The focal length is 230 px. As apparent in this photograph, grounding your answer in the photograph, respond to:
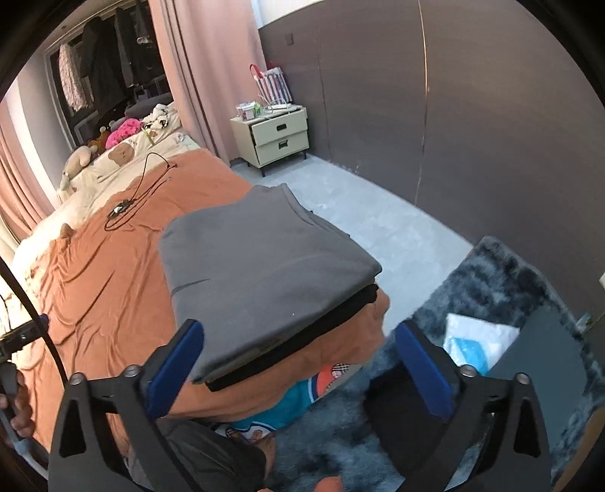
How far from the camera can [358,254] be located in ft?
1.056

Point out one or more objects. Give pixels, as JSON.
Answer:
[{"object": "bed", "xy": [106, 287]}, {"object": "grey garment", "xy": [257, 265]}]

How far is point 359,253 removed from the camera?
0.324 meters
